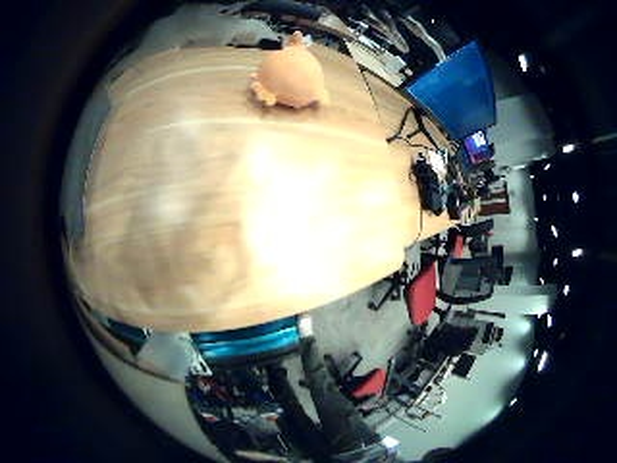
How much distance separates the camera from the spot at <211, 317>?
Answer:
14.0 centimetres
Length of the straight line joining the spot at <353, 261> and the spot at <276, 182>?
Answer:
19.3 centimetres
What's the range from the camera to the spot at <255, 232>?
Answer:
18.8 centimetres
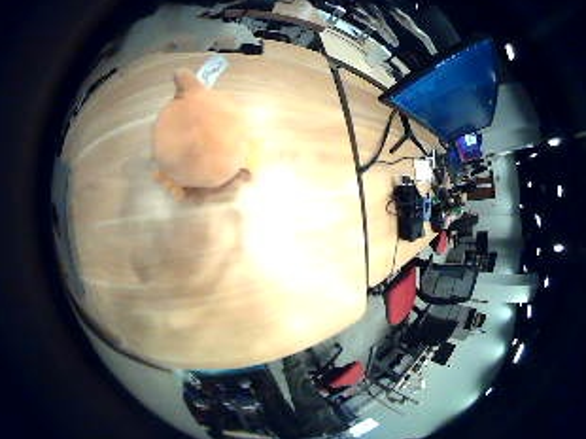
How much distance separates the camera from the spot at <418, 125>?
Answer:
49.2 centimetres
Length of the straight line joining the spot at <314, 122> and the spot at <324, 212>?
Answer:
17.8 centimetres
What's the range from the camera to the spot at <276, 82>?
Answer:
19.8 centimetres
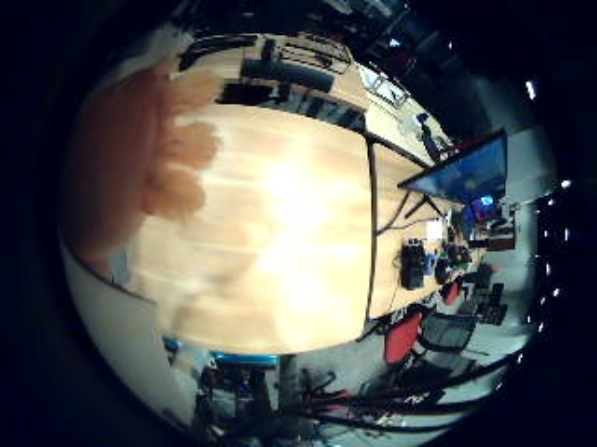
How much distance separates the camera from the spot at <290, 315>?
Answer:
30.3 centimetres
Length of the straight line joining the spot at <219, 133> and the spot at <368, 241>?
Answer:
55.8 centimetres
What's the range from the camera to the spot at <219, 133>?
Answer:
32.9 centimetres
